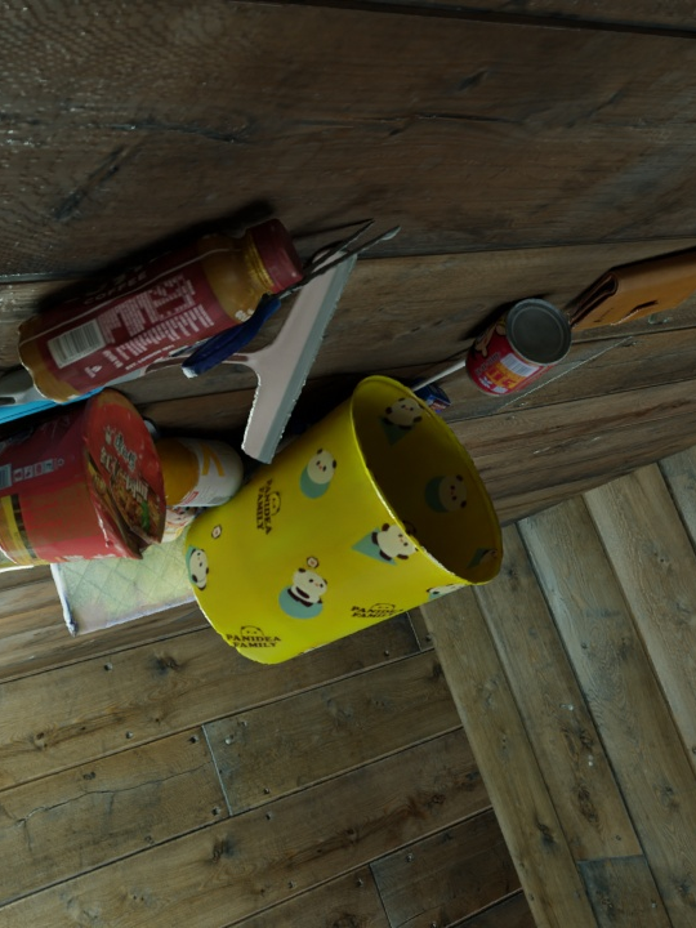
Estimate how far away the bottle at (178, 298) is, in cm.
71.6
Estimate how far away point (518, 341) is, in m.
1.075
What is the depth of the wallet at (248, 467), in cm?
130.9
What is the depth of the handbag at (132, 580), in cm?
136.7
